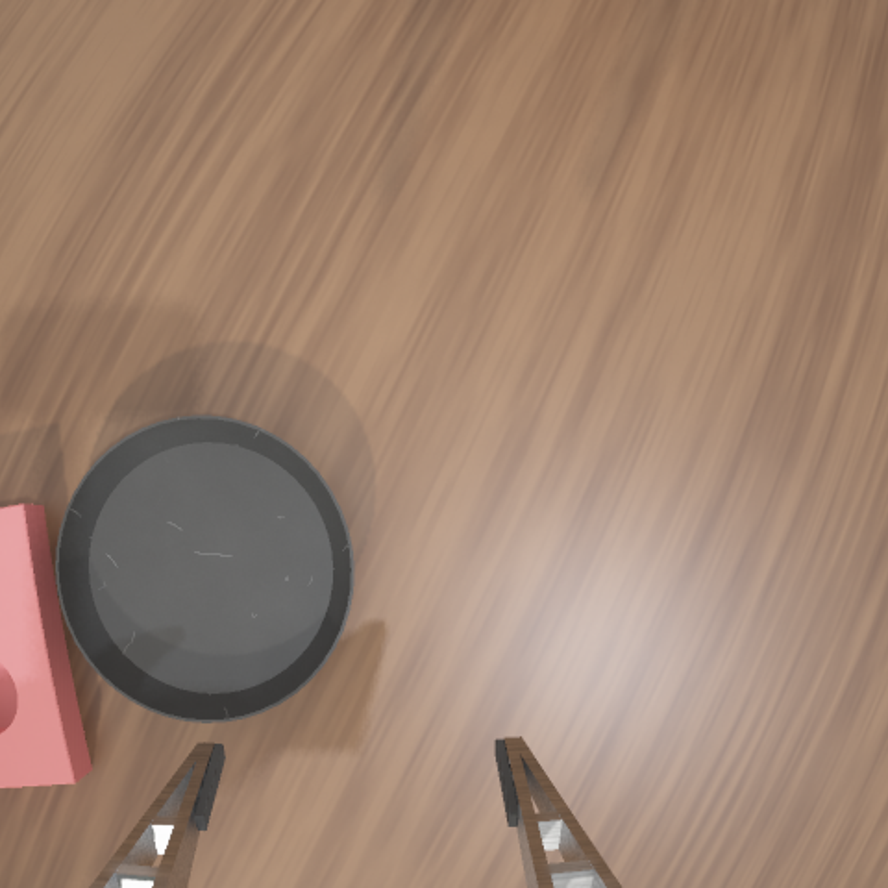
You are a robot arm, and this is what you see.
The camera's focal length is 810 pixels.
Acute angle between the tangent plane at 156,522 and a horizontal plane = 0°
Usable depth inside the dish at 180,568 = 0.012m
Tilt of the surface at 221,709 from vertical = 27°
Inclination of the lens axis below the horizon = 83°
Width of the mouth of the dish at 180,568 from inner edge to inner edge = 0.097m
